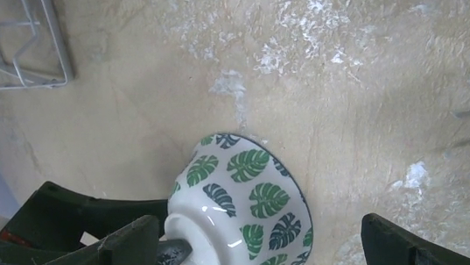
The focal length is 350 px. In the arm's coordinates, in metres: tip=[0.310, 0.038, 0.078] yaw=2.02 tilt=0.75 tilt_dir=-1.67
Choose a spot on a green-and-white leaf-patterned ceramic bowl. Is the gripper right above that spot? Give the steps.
Green-and-white leaf-patterned ceramic bowl: at (236, 204)
Spot straight below the gripper: (335, 162)
Gap right in the picture ~ -0.044 m
Gap up in the picture ~ -0.027 m
Picture right, in the arm's axes = (cos(yaw), sin(yaw)) = (cos(2.02), sin(2.02)) = (-0.434, 0.901)
Picture up, in the arm's axes = (-sin(yaw), cos(yaw)) = (-0.901, -0.434)
Move = gap right * picture right + gap up * picture up = -0.044 * (-0.434, 0.901) + (-0.027) * (-0.901, -0.434) = (0.043, -0.028) m
Target = tip + move = (0.310, 0.038) + (0.043, -0.028) = (0.353, 0.010) m
Distance to move = sqrt(0.043**2 + (-0.028)**2) = 0.051 m
Lined up (within 0.02 m)? 0.051 >= 0.02, so no
